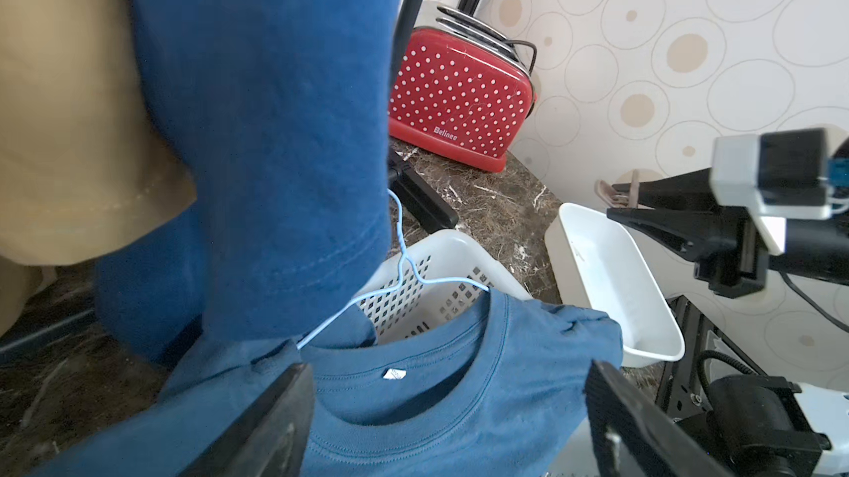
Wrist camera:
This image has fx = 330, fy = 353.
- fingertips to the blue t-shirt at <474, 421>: 19 cm
